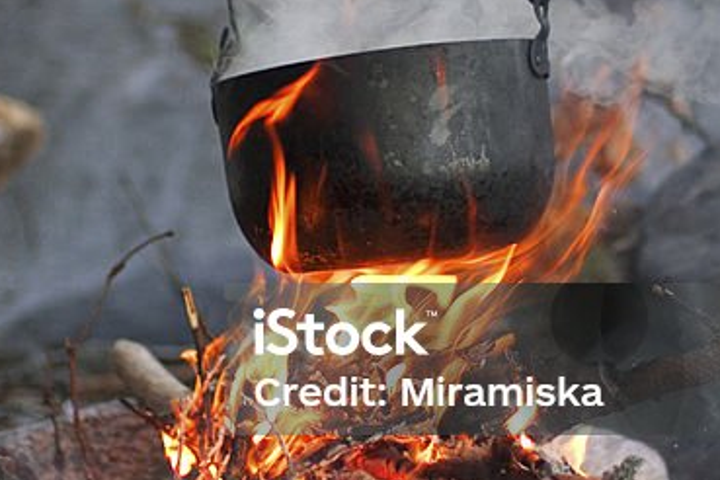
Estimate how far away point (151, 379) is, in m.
3.561
